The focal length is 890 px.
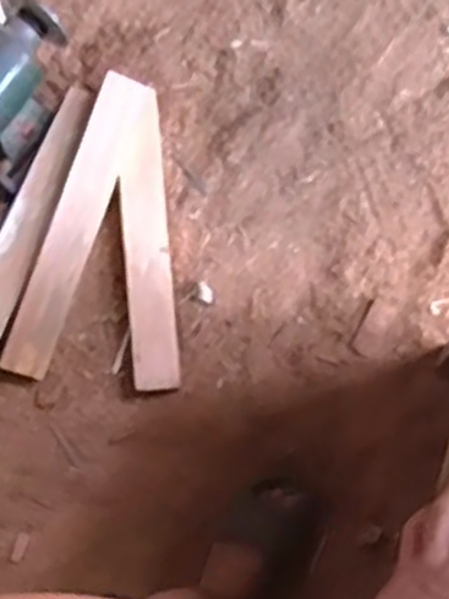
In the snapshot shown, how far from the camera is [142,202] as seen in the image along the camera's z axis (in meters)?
1.46

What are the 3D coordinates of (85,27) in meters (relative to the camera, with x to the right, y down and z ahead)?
(-0.237, -0.462, 1.596)

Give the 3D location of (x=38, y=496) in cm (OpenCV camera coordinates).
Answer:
(-28.7, 30.4, 136.8)

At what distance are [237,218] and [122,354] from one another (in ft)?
0.98

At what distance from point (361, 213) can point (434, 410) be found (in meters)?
0.38

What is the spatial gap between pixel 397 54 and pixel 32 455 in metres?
0.92

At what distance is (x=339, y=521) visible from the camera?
133.2 cm

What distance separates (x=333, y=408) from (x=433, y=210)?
383mm

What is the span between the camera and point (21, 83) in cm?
140.8

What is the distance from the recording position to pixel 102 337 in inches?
57.29

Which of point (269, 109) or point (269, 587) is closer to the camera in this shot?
point (269, 587)

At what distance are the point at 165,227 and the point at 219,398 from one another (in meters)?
0.29

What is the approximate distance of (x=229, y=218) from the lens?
4.957 ft

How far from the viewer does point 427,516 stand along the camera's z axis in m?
0.62

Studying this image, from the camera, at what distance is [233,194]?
4.984 feet

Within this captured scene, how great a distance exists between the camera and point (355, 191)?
1.52 metres

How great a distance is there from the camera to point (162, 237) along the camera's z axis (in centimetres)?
146.5

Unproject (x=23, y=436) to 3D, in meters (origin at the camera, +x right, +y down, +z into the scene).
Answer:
(-0.314, 0.216, 1.402)

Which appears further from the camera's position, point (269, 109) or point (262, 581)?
point (269, 109)

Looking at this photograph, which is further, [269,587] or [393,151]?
[393,151]

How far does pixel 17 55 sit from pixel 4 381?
48.8cm
